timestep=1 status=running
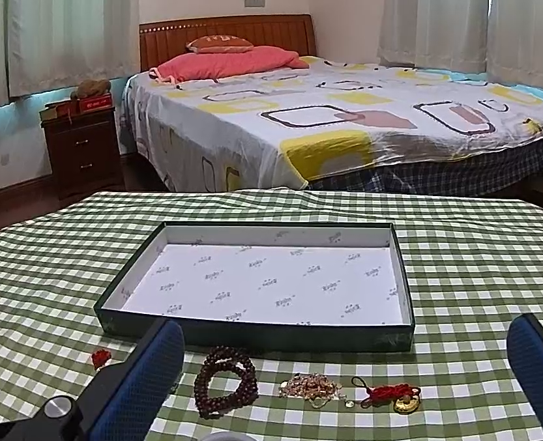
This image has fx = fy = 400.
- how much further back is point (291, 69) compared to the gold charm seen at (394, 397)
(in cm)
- 212.4 centimetres.
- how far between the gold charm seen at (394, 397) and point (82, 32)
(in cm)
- About 263.2 centimetres apart.
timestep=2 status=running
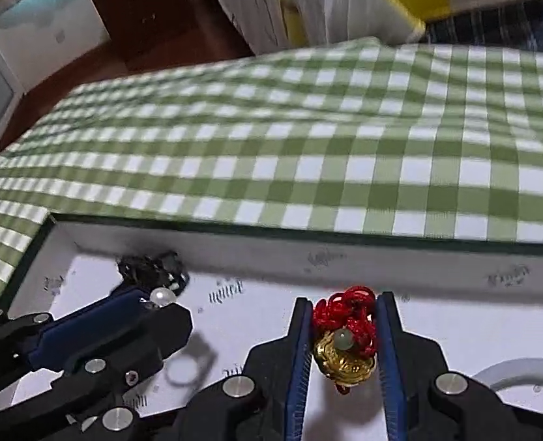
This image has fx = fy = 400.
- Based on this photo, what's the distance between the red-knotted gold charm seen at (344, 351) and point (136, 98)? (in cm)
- Just about 39.4 centimetres.
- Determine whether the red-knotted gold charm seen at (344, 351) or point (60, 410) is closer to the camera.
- Going with point (60, 410).
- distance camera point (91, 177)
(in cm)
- It's about 29.8 centimetres away.
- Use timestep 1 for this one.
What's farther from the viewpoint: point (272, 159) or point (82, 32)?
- My answer is point (82, 32).
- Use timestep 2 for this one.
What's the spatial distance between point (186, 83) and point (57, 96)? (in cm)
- They're about 210.9 centimetres apart.
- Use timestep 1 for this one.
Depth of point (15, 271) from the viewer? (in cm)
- Estimated at 54.0 centimetres.
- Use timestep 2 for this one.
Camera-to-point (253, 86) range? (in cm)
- Roughly 30.4 centimetres.
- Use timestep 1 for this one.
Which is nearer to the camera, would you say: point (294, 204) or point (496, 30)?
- Pretty sure it's point (294, 204).
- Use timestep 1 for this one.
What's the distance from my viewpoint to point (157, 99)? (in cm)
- Looks like 173.0 centimetres.
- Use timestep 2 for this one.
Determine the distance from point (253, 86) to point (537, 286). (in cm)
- ~25.0 centimetres
